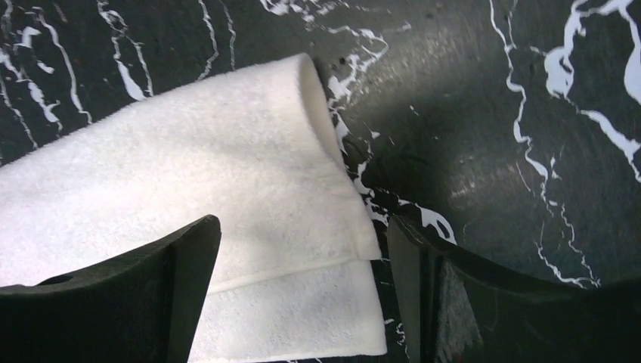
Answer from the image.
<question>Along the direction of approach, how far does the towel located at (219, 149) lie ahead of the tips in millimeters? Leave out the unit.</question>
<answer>44</answer>
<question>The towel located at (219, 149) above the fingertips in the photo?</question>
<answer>yes</answer>
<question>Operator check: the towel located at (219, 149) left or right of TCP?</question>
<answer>left</answer>
